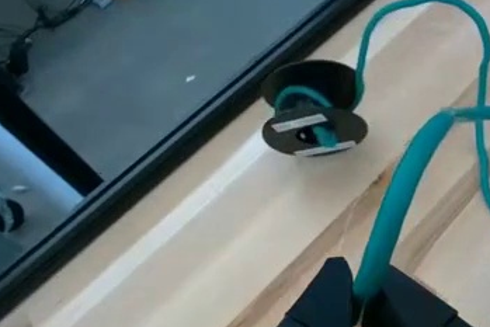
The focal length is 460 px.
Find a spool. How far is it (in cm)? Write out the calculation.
Location: (309, 129)
Opposite edges: (315, 61), (315, 155)
Size in pixels = 155 - 61 = 94 px
True size ≈ 6.0 cm
Distance = focal length × true size / size in pixels = 460 × 6.0 / 94 = 29.4 cm
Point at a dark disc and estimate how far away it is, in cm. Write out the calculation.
Location: (322, 75)
Opposite edges: (264, 82), (354, 85)
Size in pixels = √((354 - 264)² + (85 - 82)²) = 90 px
True size ≈ 5.8 cm
Distance = focal length × true size / size in pixels = 460 × 5.8 / 90 = 29.6 cm
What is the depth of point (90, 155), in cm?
181.8
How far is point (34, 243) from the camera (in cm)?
34.1
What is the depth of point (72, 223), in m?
0.340
